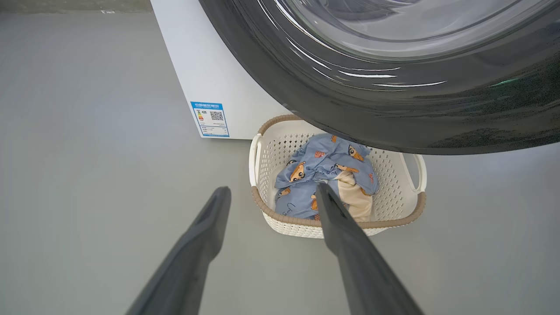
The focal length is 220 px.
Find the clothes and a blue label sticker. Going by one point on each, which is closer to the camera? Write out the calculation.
Clothes: pixel (323, 171), depth ≈ 38.6 cm
Blue label sticker: pixel (210, 119), depth ≈ 45.9 cm
Compare the depths: 38.6 < 45.9
Answer: clothes
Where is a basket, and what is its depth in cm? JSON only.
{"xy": [297, 228], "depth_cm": 32.4}
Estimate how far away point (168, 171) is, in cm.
47.3
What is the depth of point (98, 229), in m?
0.394
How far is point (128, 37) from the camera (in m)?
0.793
